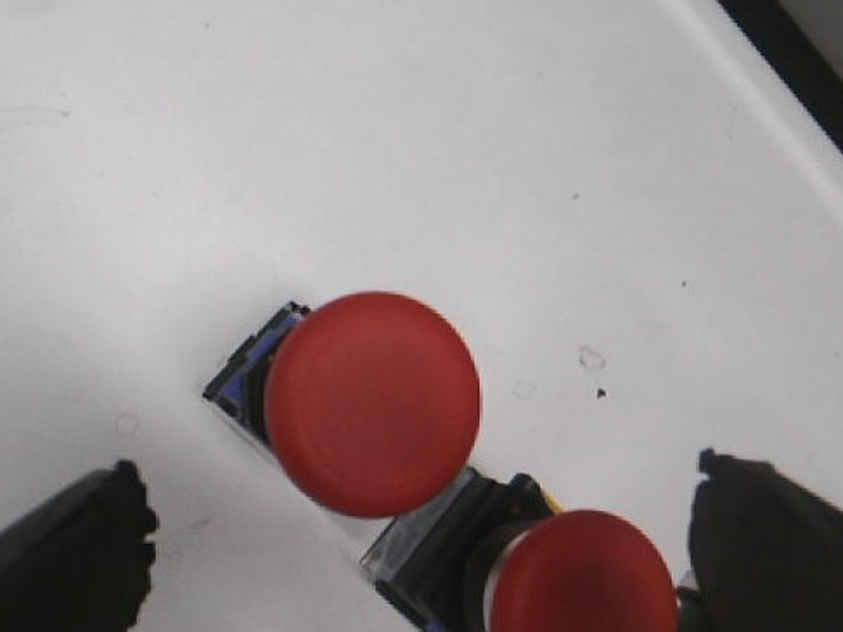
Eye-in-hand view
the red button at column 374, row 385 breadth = 0.04 meters
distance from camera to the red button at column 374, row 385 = 0.14 meters
